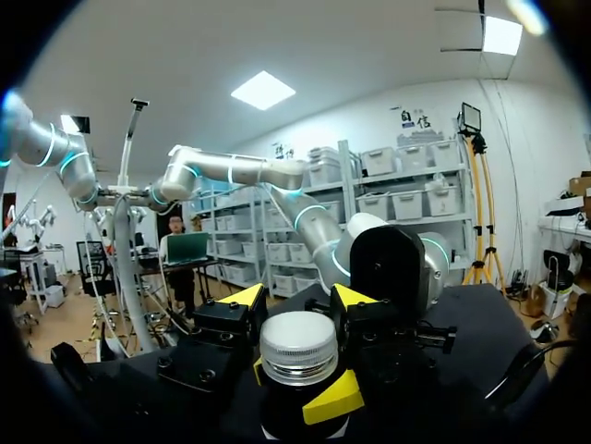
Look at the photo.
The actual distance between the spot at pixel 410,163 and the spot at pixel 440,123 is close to 0.85 metres.
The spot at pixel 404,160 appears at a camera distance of 1.52 metres.
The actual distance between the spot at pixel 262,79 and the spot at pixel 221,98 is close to 0.72 metres.
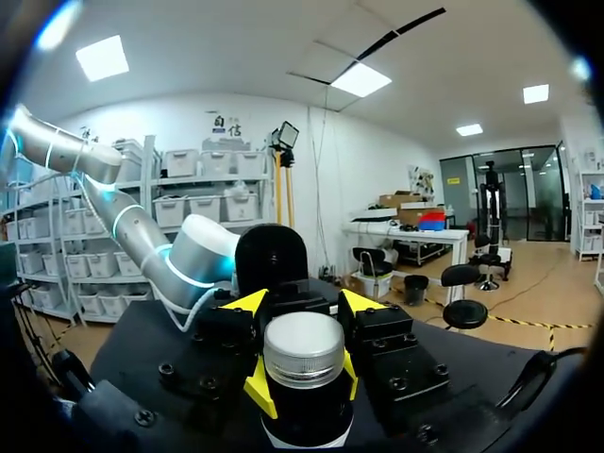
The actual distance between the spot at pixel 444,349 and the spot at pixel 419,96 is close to 3.07 metres.
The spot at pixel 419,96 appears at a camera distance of 2.09 metres.
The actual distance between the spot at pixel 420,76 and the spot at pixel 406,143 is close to 2.06 metres.
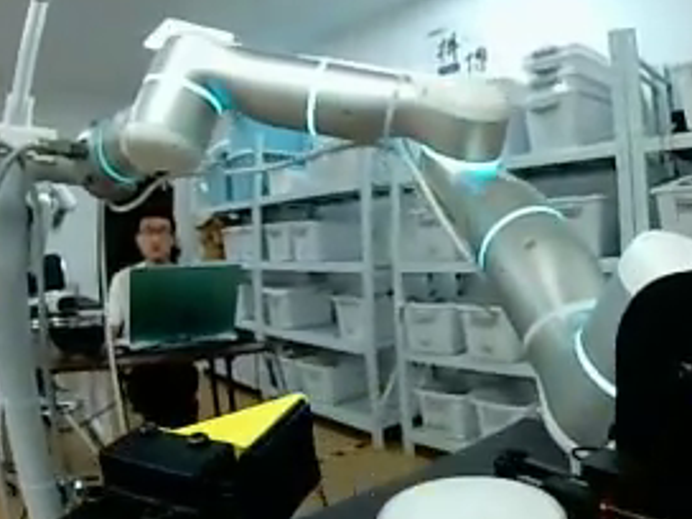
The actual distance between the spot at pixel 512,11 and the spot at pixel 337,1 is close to 1.25 metres.
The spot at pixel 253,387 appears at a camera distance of 3.82 metres.
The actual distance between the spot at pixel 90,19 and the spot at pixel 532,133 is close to 3.52 metres.
